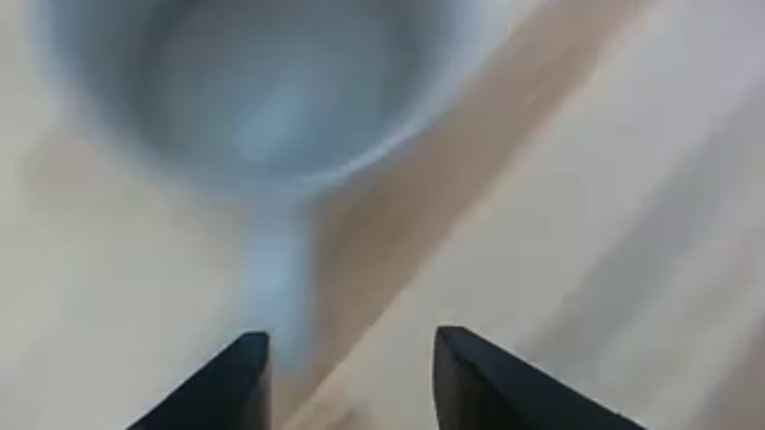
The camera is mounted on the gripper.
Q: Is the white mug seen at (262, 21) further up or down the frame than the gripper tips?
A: up
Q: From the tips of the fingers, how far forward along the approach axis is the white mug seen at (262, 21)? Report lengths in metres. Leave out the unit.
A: 0.178
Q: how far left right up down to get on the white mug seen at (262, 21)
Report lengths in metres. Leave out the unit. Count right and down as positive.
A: -0.018, -0.038
